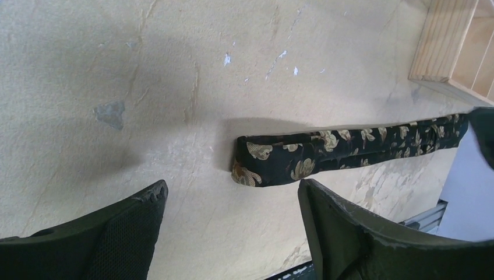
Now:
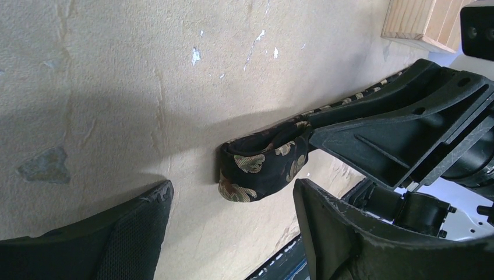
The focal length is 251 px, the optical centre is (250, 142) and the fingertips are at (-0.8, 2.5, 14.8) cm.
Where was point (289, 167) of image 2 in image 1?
[295, 165]
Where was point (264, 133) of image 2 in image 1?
[279, 136]
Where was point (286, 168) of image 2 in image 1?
[291, 164]
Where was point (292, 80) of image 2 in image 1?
[310, 98]
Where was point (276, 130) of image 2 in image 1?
[290, 136]
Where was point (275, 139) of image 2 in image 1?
[286, 140]
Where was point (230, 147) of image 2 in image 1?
[246, 138]
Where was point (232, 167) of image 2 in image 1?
[244, 152]
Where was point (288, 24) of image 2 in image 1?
[308, 50]
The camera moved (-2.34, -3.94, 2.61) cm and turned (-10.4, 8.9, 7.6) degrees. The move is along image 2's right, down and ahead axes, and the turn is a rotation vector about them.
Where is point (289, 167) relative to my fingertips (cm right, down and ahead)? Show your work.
Match in image 1: (295, 165)
Lens distortion: small
Without the rotation = (295, 165) rotated by (10.4, -8.9, -7.6) degrees = (255, 116)
Disparity in y = 116 - 167 = -51 px
Pixels from centre = 116 - 142 = -26 px
Depth = (focal length · move down - pixels from centre · move ahead) / disparity = (251 · (-3.94) - (-26) · 2.61) / (-51) = (-988.94 - (-67.86)) / (-51) = -921.08 / (-51) = 18.1 cm
Right of the camera = (x - centre x) · depth / focal length = (289 - 250) · 18.1 / 251 = 2.8 cm
Down from the camera = (y - centre y) · depth / focal length = (167 - 142) · 18.1 / 251 = 1.8 cm
Offset = (right, down, depth) - fingertips = (2.8, 1.8, 18.1) - (-0.8, 2.5, 14.8) = (3.6, -0.7, 3.3) cm
If I closed now, would that point be between the fingertips? no
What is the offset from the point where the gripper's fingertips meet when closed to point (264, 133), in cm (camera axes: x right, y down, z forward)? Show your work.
Match in image 1: (279, 136)
Lens distortion: small
Without the rotation = (279, 136) rotated by (10.4, -8.9, -7.6) degrees = (236, 89)
Disparity in y = 89 - 133 = -44 px
Pixels from centre = 89 - 142 = -53 px
Depth = (focal length · move down - pixels from centre · move ahead) / disparity = (251 · (-3.94) - (-53) · 2.61) / (-44) = (-988.94 - (-138.33)) / (-44) = -850.61 / (-44) = 19.3 cm
Right of the camera = (x - centre x) · depth / focal length = (264 - 250) · 19.3 / 251 = 1.1 cm
Down from the camera = (y - centre y) · depth / focal length = (133 - 142) · 19.3 / 251 = -0.7 cm
Offset = (right, down, depth) - fingertips = (1.1, -0.7, 19.3) - (-0.8, 2.5, 14.8) = (1.9, -3.2, 4.5) cm
If I closed now, would that point be between the fingertips? no
